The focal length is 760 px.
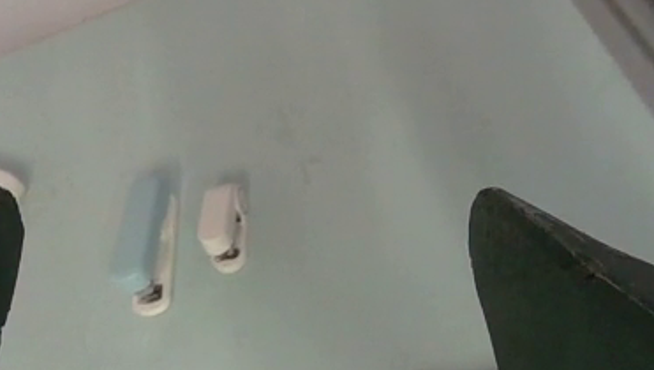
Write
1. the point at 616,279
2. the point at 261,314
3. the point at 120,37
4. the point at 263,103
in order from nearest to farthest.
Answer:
the point at 616,279 < the point at 261,314 < the point at 263,103 < the point at 120,37

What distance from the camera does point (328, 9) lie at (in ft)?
2.295

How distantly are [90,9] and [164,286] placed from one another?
0.395m

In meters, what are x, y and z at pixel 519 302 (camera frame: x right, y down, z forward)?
(0.030, 0.018, 0.127)

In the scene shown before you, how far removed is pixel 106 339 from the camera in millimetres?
558

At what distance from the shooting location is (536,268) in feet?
0.391

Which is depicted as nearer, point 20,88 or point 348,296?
point 348,296

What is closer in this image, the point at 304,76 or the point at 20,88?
the point at 304,76

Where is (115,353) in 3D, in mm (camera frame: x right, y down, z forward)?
(-154, 121, 549)

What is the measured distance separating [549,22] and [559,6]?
19 millimetres

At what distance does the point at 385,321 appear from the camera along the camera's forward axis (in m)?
0.509

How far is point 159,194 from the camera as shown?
1.996 feet

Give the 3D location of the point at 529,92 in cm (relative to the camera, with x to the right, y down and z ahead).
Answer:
(14.9, -7.0, 58.0)

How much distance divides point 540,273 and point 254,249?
46.1cm

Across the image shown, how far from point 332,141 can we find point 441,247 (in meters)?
0.131

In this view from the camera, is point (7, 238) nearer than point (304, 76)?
Yes

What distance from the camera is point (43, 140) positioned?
706 mm

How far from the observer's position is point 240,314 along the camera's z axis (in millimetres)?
541

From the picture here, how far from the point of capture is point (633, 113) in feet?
1.796

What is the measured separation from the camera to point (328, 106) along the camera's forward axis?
0.629 m

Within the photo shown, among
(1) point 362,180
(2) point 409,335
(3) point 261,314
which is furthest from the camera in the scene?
(1) point 362,180

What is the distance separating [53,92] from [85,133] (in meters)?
0.082

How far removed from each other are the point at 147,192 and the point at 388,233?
202 mm
